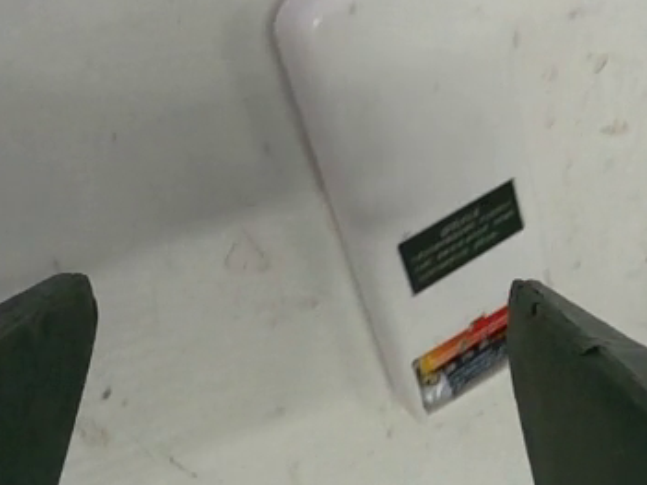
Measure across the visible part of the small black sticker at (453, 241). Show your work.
Physical size: about 3.6 cm
Opposite edges: (406, 270), (517, 204)
Size in the image = sqrt((517 - 406)^2 + (270 - 204)^2) = 129 px
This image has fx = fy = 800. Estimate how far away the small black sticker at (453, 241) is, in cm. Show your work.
Depth = focal length * physical size / size in the image = 800 * 3.6 / 129 = 22.3 cm
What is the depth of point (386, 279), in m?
0.20
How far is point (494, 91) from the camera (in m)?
0.20
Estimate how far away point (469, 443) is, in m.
0.27
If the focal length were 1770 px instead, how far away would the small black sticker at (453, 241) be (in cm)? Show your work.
Depth = focal length * physical size / size in the image = 1770 * 3.6 / 129 = 49.4 cm
